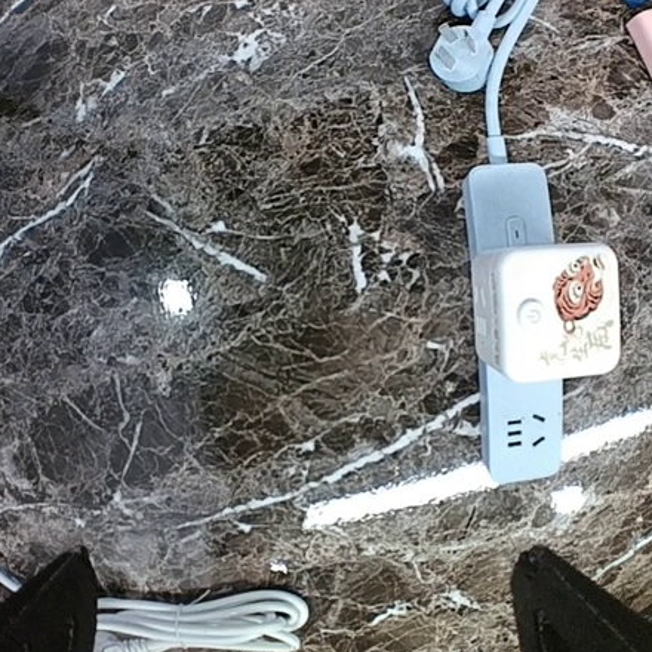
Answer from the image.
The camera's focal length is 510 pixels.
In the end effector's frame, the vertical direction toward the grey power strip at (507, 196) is up.
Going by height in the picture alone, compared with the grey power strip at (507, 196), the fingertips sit lower.
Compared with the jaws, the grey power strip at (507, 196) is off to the right.
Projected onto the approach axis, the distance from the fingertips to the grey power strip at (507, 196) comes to 19 cm.
